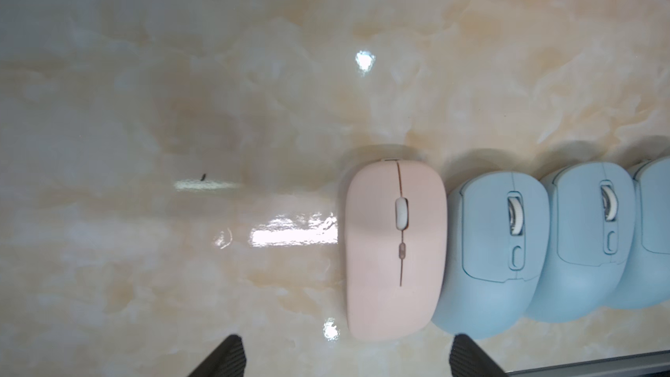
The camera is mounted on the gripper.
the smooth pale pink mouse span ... 10.1 centimeters
